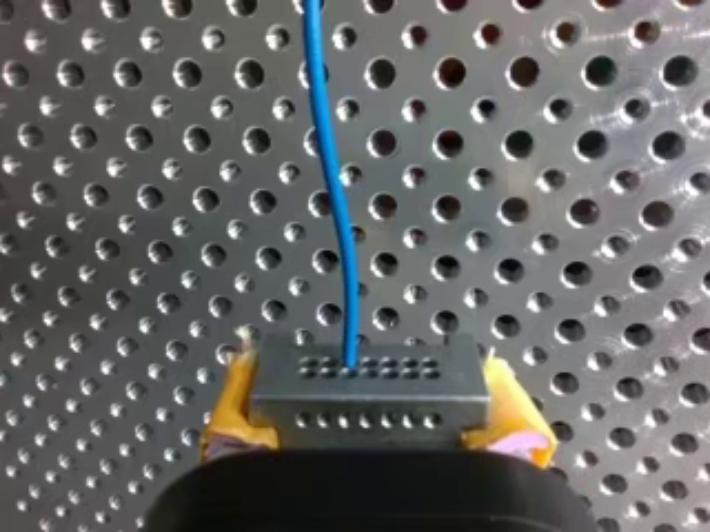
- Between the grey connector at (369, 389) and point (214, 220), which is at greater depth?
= point (214, 220)
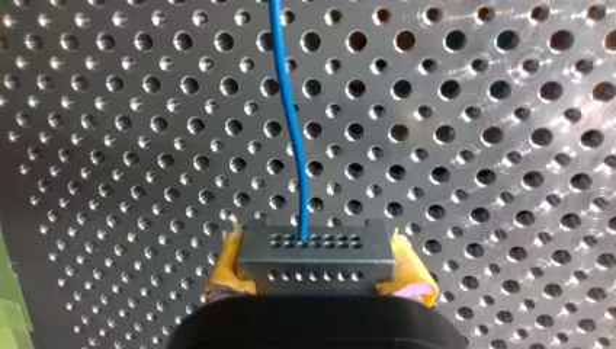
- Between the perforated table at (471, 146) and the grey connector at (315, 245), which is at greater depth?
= perforated table
